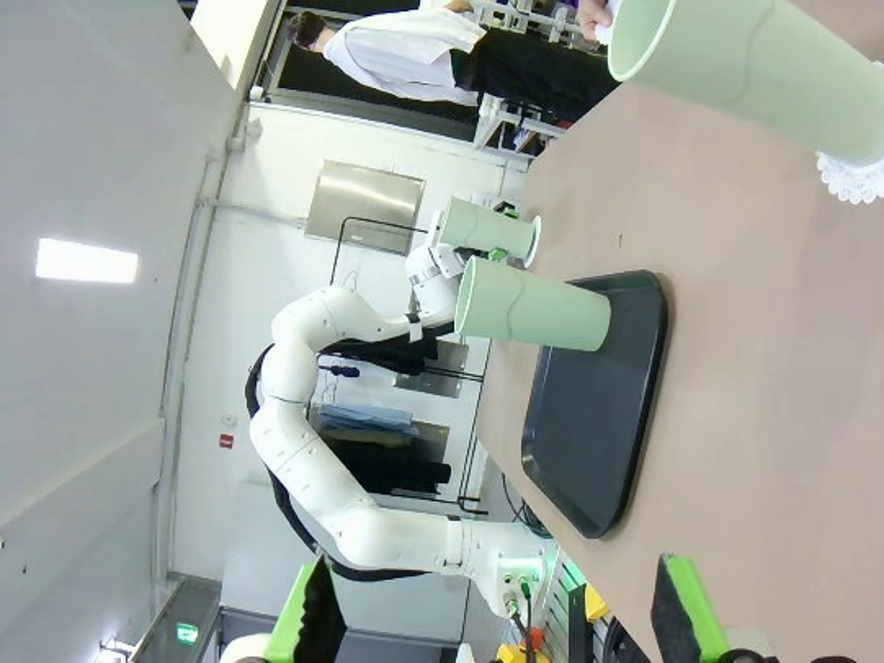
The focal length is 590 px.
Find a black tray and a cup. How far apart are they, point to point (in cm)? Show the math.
Black tray: pixel (590, 404), depth ≈ 64.1 cm
Cup: pixel (507, 302), depth ≈ 59.6 cm
Offset across the image ≈ 13.8 cm
Depth offset = 64.1 − 59.6 = 4.5 cm
Total distance = √(offset across the image² + depth offset²) = √(13.8² + 4.5²) = 14.5 cm
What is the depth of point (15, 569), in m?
2.048
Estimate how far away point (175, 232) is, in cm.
350.3
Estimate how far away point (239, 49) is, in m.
3.540
